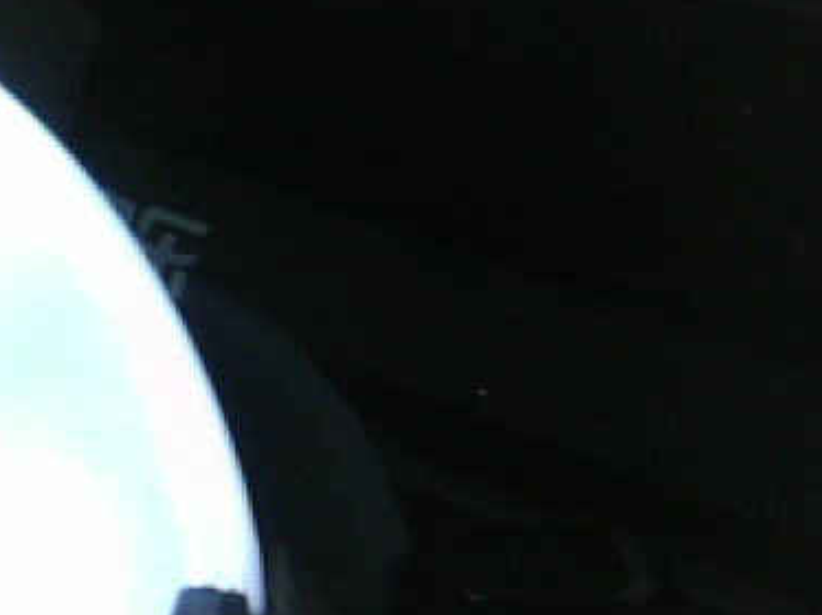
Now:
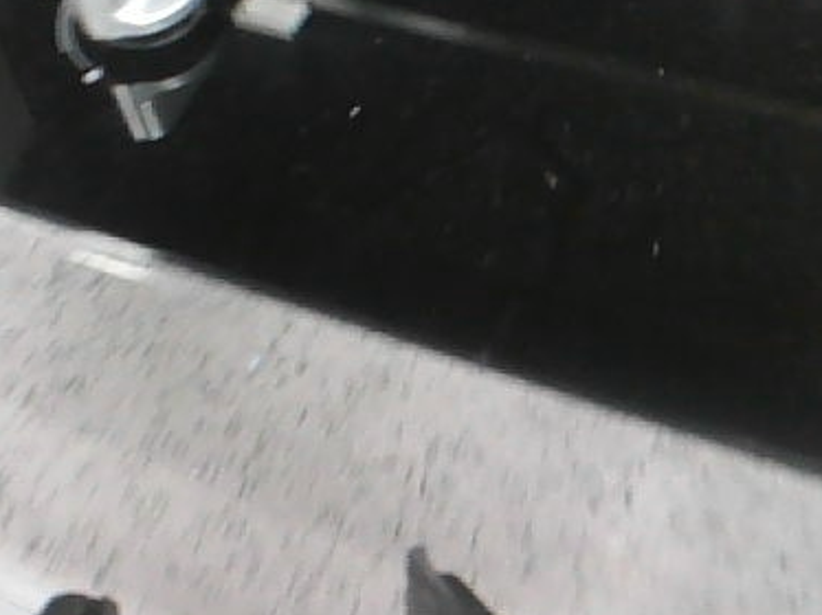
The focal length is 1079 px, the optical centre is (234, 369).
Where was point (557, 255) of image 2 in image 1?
out of view
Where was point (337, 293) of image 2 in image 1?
out of view
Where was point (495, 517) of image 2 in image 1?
out of view
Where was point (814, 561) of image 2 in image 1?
out of view
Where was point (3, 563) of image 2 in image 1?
out of view
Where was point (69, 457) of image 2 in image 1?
out of view
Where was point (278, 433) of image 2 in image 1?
out of view
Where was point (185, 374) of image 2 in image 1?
out of view
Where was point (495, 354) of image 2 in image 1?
out of view
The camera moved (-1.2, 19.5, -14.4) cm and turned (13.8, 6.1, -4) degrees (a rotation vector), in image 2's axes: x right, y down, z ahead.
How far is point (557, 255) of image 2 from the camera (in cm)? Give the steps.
In image 1: out of view, so can't triangulate
Depth ≈ 25.9 cm
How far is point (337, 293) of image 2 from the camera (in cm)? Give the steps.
In image 1: out of view, so can't triangulate
Depth ≈ 26.5 cm
